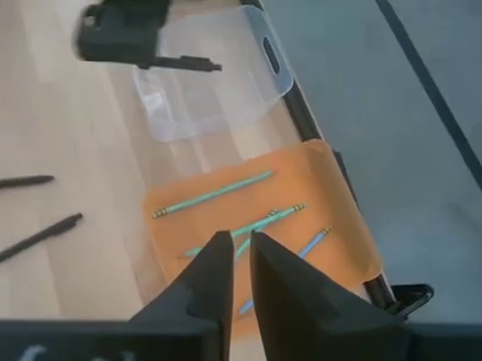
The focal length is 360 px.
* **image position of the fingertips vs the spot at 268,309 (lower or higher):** higher
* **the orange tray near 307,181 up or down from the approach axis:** down
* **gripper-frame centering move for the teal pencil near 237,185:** right: 39mm / down: 104mm
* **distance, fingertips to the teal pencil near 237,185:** 382mm
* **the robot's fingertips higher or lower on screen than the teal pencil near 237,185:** lower
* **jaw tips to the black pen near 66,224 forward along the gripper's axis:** 304mm
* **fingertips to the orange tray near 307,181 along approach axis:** 381mm
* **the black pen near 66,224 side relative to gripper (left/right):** left
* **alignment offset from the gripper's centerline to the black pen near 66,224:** left: 178mm / down: 133mm
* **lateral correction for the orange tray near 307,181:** right: 140mm
